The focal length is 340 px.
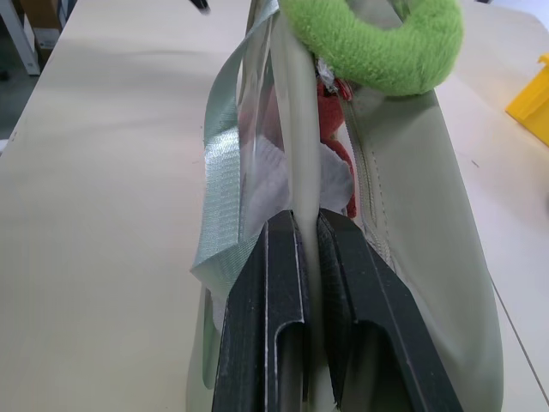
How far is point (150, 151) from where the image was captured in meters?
0.283

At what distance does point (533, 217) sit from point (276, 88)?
353 mm

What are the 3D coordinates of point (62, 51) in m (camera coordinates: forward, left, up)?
(0.342, 0.212, 0.157)

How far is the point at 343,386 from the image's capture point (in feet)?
0.210

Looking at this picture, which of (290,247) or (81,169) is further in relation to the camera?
(81,169)

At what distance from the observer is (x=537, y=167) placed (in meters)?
0.392

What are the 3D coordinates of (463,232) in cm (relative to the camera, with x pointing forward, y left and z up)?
(9.8, -5.6, -0.8)

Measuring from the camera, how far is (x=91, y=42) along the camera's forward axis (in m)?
0.359

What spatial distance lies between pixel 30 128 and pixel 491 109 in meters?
0.531

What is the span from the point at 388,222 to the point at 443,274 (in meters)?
0.025

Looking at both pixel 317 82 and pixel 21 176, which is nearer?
pixel 317 82

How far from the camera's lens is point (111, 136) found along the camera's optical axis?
28.7cm

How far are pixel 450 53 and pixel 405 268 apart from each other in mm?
68

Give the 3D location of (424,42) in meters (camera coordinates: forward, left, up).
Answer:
(0.102, -0.047, 0.050)

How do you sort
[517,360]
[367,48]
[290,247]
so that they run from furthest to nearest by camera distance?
[517,360], [367,48], [290,247]

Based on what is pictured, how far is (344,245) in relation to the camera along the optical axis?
0.070m

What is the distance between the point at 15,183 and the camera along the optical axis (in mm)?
245

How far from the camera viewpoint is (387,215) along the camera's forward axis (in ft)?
0.376

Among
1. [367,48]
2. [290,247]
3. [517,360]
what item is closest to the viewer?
[290,247]

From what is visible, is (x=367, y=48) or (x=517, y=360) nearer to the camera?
(x=367, y=48)

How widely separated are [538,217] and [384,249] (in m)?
0.329

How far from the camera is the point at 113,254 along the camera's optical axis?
0.226 meters

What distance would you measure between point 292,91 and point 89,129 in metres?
0.250
